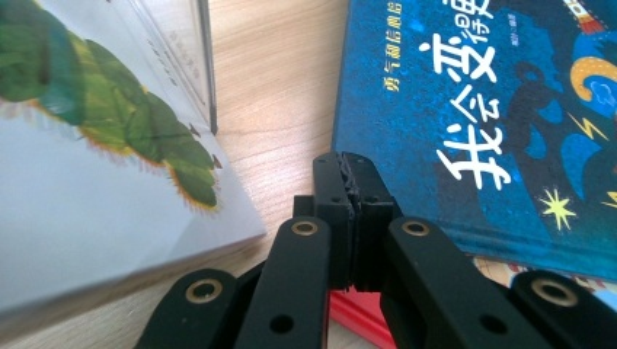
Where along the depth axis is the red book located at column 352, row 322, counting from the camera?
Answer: Close to 12.1 centimeters.
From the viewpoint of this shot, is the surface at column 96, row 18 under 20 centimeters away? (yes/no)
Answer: Yes
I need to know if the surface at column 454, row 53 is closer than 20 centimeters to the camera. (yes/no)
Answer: Yes
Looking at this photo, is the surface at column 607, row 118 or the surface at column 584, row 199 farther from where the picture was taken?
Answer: It would be the surface at column 607, row 118.
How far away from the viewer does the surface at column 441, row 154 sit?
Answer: The depth is 12.7 centimeters.
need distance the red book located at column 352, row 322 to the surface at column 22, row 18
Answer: Estimated: 13.0 centimeters.
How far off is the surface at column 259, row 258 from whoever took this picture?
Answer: Roughly 13.2 centimeters.
